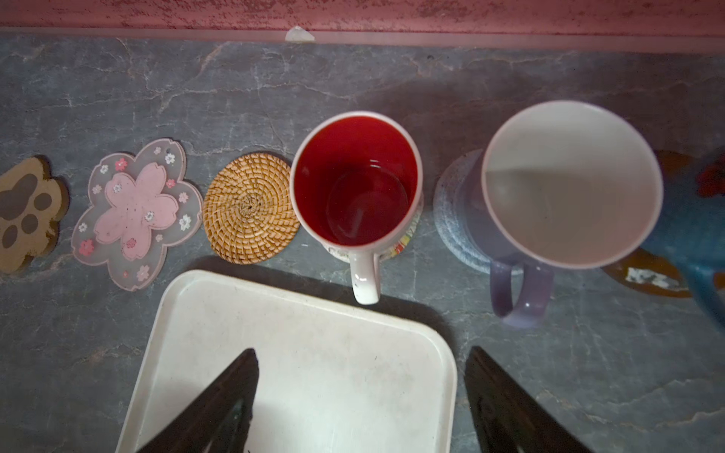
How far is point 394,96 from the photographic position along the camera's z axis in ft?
0.86

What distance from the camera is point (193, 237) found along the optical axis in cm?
26.3

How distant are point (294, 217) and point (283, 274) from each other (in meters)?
0.05

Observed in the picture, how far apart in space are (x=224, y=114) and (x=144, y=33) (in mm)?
195

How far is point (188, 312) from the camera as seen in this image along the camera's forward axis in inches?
9.66

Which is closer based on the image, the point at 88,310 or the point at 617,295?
the point at 617,295

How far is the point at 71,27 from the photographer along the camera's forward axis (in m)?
0.37

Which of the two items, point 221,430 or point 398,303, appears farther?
point 398,303

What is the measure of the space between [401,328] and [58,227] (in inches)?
15.48

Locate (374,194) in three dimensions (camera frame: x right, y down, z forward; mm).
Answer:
(16, -22, 236)

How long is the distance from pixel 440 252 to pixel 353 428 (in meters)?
0.15

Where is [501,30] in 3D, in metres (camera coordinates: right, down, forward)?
(0.154, -0.191, 0.272)

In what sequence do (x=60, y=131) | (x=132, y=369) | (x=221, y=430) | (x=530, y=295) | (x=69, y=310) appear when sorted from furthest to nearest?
1. (x=60, y=131)
2. (x=69, y=310)
3. (x=132, y=369)
4. (x=530, y=295)
5. (x=221, y=430)

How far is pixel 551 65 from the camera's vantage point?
0.24 meters

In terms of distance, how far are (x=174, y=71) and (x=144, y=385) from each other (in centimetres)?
32.2

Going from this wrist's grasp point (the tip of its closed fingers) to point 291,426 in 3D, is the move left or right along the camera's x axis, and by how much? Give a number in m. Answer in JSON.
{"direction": "left", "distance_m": 0.055}

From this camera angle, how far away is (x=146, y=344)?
0.25 meters

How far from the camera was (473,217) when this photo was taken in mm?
164

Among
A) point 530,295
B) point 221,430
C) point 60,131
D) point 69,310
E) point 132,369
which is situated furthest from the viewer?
point 60,131

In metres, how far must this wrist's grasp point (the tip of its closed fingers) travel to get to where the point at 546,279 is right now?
0.11

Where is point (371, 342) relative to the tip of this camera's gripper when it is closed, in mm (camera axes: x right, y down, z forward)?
(13, 48, 124)

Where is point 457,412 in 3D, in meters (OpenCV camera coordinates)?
(0.080, 0.144, 0.203)

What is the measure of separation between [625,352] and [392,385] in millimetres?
180

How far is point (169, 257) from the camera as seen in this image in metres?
0.26

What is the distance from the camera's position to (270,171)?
0.26 metres

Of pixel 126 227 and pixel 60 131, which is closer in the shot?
pixel 126 227

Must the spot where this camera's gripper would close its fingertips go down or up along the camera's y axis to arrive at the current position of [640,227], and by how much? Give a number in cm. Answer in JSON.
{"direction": "up", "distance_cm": 4.7}
